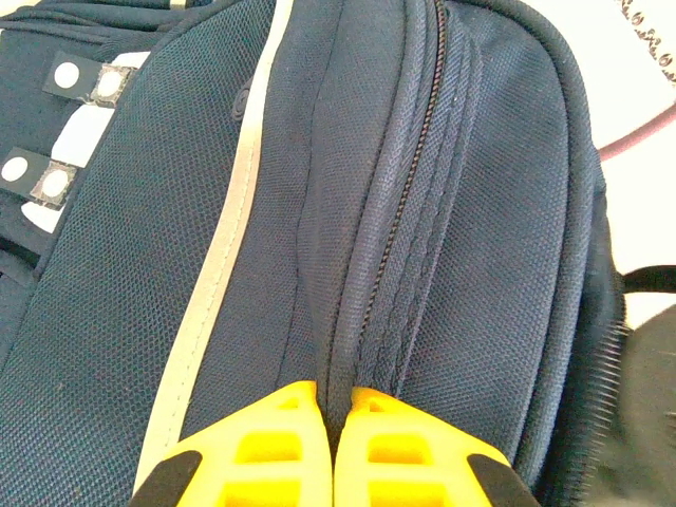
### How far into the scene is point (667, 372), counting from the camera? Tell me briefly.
The camera sees point (667, 372) at a depth of 85 millimeters.

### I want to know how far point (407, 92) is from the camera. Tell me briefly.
The depth at point (407, 92) is 85 millimeters.

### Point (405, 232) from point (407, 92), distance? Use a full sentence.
Measured point to point, point (405, 232) and point (407, 92) are 29 millimeters apart.

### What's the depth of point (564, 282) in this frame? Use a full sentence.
The estimated depth of point (564, 282) from the camera is 92 millimeters.

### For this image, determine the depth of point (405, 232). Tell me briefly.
Point (405, 232) lies at roughly 85 millimeters from the camera.

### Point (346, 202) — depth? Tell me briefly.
From the lens, point (346, 202) is about 86 millimeters away.

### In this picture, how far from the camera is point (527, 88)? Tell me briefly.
The distance from the camera to point (527, 88) is 104 millimeters.

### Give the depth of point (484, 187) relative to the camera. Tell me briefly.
In camera coordinates, point (484, 187) has a depth of 101 millimeters.

